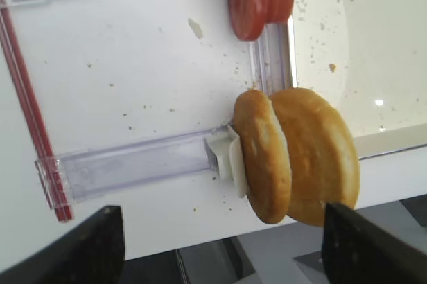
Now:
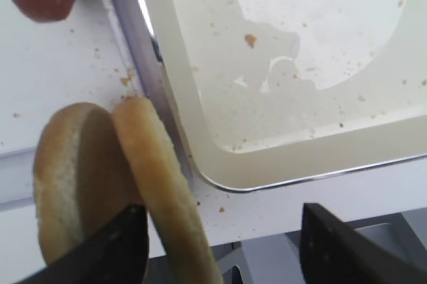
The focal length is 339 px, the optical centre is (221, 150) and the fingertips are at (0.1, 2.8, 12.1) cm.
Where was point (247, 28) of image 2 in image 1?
[331, 59]
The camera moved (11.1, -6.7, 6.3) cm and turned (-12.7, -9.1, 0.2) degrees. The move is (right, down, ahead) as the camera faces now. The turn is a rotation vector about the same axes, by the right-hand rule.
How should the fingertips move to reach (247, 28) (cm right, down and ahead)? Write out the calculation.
In image 1: (331, 59)
Lens distortion: small
Without the rotation = (331, 59) rotated by (12.7, 9.1, -0.2) degrees = (408, -39)
Shift in x = 408 - 247 = 161 px
Pixels from centre = 408 - 221 = 187 px
Depth = (focal length * move right - pixels from centre * move ahead) / shift = (339 * 11.1 - 187 * 6.3) / 161 = (3762.9 - 1178.1) / 161 = 2584.8 / 161 = 16.1 cm
Right of the camera = (x - centre x) * depth / focal length = (247 - 221) * 16.1 / 339 = 1.2 cm
Down from the camera = (y - centre y) * depth / focal length = (28 - 150) * 16.1 / 339 = -5.8 cm
Offset = (right, down, depth) - fingertips = (1.2, -5.8, 16.1) - (0.1, 2.8, 12.1) = (1.1, -8.6, 4.0) cm
Would closing now pinch that exact spot? no
